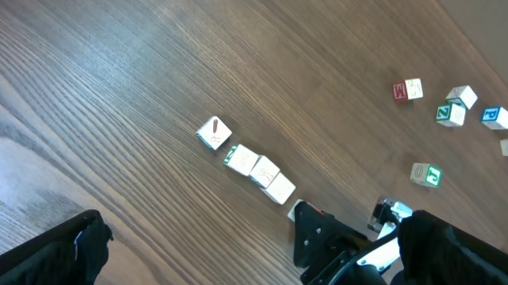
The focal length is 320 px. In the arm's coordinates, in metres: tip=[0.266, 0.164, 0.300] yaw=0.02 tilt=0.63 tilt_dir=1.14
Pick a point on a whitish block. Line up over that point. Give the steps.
Whitish block: at (214, 133)
Spot straight below the gripper: (181, 165)
Error right in the image ≈ 0.036 m
Error up in the image ≈ 0.040 m
Image right, in the arm's axes = (cos(yaw), sin(yaw)) = (cos(0.02), sin(0.02)) = (1.000, 0.020)
Image up, in the arm's axes = (-sin(yaw), cos(yaw)) = (-0.020, 1.000)
Move = error right * image right + error up * image up = 0.036 * (1.000, 0.020) + 0.040 * (-0.020, 1.000) = (0.035, 0.041) m
Target = tip + move = (0.266, 0.164) + (0.035, 0.041) = (0.301, 0.205) m
Distance to move = sqrt(0.035^2 + 0.041^2) = 0.054 m
Lined up to begin with (within 0.02 m)? 0.054 >= 0.02, so no
